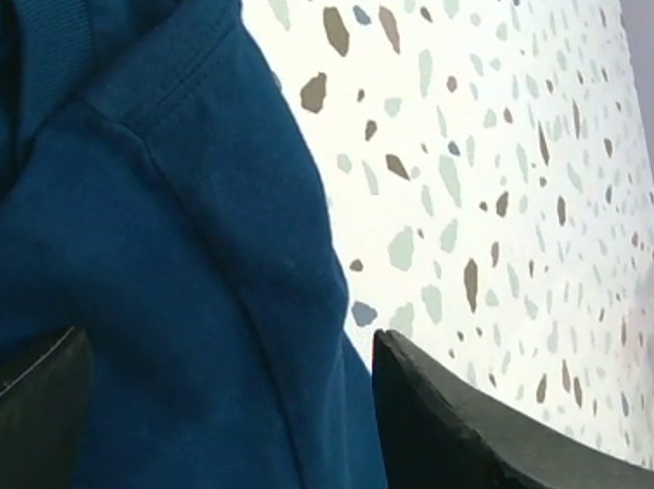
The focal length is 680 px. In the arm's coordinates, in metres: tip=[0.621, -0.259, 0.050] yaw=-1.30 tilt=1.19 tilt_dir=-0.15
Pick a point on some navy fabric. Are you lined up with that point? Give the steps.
Navy fabric: pixel (33, 135)
Going straight down, the gripper lands at: (175, 339)
Offset right in the image ≈ -0.038 m
Offset up in the image ≈ 0.043 m
Image right, in the arm's axes = (cos(yaw), sin(yaw)) = (cos(-1.30), sin(-1.30)) = (0.267, -0.964)
Image up, in the arm's axes = (-sin(yaw), cos(yaw)) = (0.964, 0.267)
Move = offset right × image right + offset up × image up = -0.038 × (0.267, -0.964) + 0.043 × (0.964, 0.267) = (0.031, 0.048) m
Goal = tip + move = (0.621, -0.259) + (0.031, 0.048) = (0.652, -0.211) m
Length of the move = √(0.031² + 0.048²) = 0.057 m
Lined up (within 0.02 m)? 0.057 ≥ 0.02, so no
